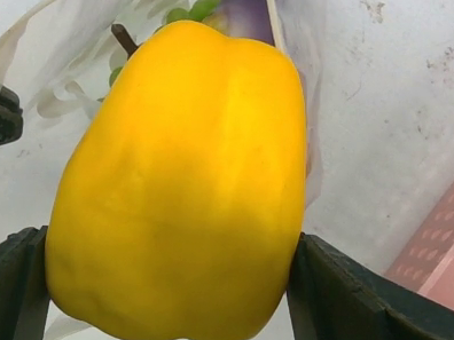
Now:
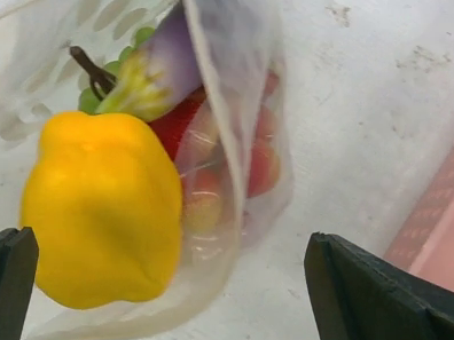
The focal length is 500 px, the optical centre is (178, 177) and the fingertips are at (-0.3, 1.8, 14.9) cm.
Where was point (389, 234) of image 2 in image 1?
[405, 233]
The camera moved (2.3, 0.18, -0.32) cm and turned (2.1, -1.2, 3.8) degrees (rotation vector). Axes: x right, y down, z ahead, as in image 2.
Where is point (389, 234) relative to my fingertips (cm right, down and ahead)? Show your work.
Same point in image 1: (405, 233)
Lens distortion: small
With the camera's turn undone = (405, 233) rotated by (-2.1, 1.2, -3.8) degrees = (423, 237)
Parallax in x = 423 - 389 = 34 px
Pixels from centre = 423 - 178 = 245 px
Depth = (focal length * move right - pixels from centre * move ahead) / parallax = (500 * 2.3 - 245 * (-0.32)) / 34 = (1150 - (-78.4)) / 34 = 1228.4 / 34 = 36.1 cm
Right of the camera = (x - centre x) * depth / focal length = (389 - 178) * 36.1 / 500 = 15.2 cm
Down from the camera = (y - centre y) * depth / focal length = (234 - 177) * 36.1 / 500 = 4.1 cm
Offset = (right, down, depth) - fingertips = (15.2, 4.1, 36.1) - (-0.3, 1.8, 14.9) = (15.5, 2.3, 21.2) cm
Between the fingers? no
